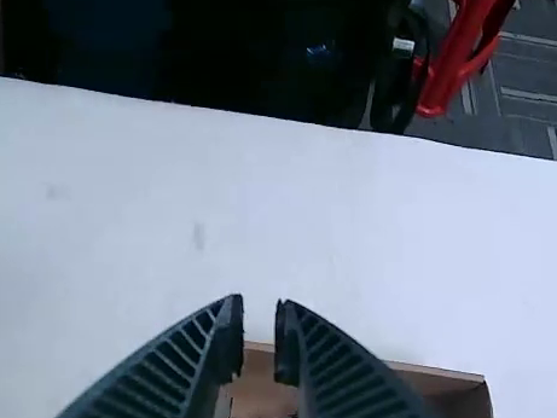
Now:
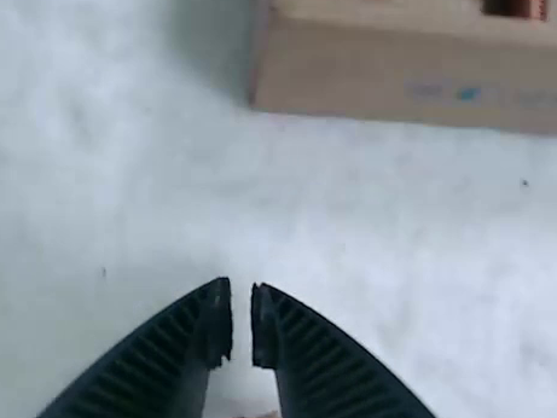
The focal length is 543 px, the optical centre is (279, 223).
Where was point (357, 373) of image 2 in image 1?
on the gripper
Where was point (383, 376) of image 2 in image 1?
on the gripper
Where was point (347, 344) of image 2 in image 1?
on the gripper
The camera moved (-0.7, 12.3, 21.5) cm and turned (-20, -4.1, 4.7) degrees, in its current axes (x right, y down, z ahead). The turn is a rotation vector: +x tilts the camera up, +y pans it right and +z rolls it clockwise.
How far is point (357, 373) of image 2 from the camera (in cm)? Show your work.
In image 1: it moves with the camera, so can't triangulate
Depth by eye ≈ 10.2 cm
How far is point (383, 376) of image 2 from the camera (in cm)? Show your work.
In image 1: it moves with the camera, so can't triangulate
Depth by eye ≈ 10.2 cm
